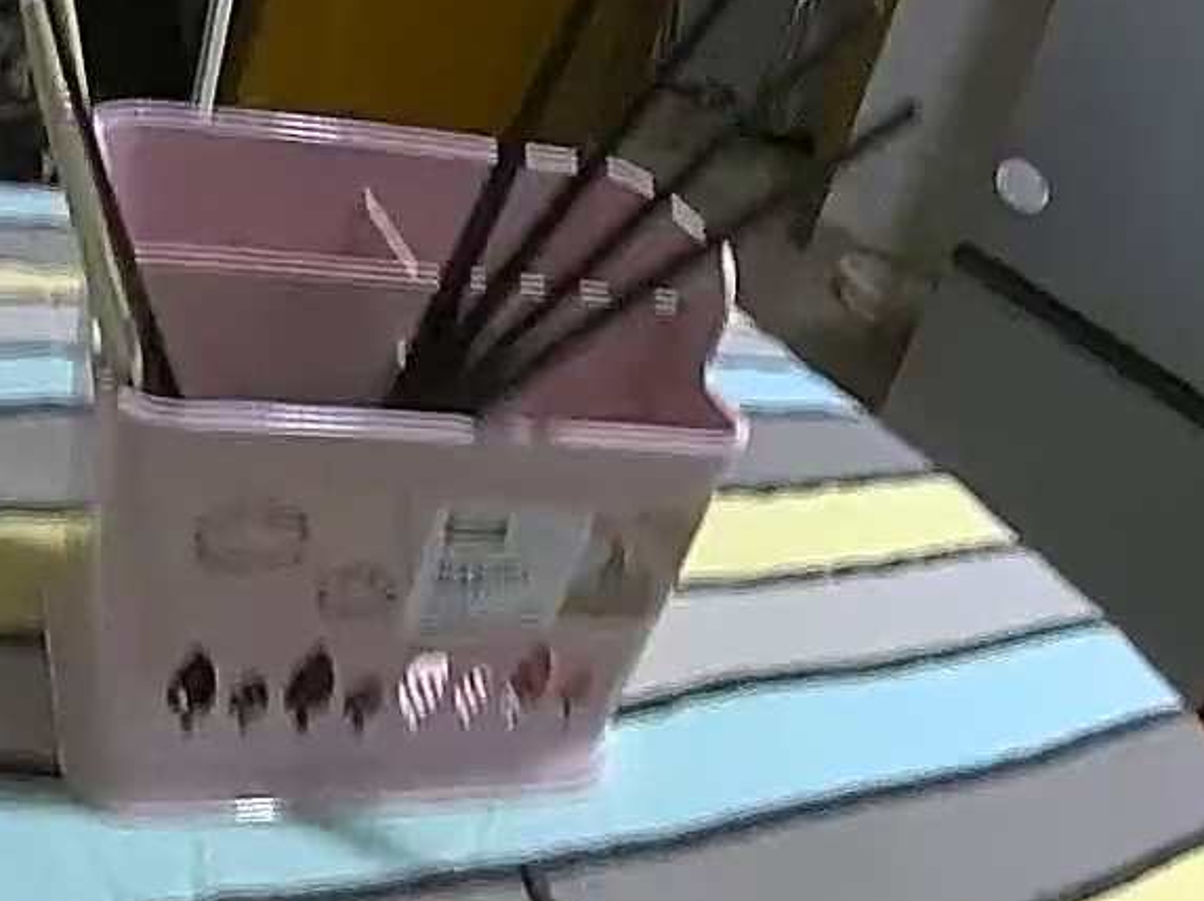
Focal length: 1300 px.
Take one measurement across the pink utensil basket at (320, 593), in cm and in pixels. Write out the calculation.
Physical size ≈ 17.1 cm
Edges: (369, 799), (434, 133)
Size in the image = sqrt((434 - 369)^2 + (799 - 133)^2) = 669 px
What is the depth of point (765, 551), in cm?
45.7
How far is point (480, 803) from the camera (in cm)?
33.0
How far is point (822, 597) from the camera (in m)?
0.440
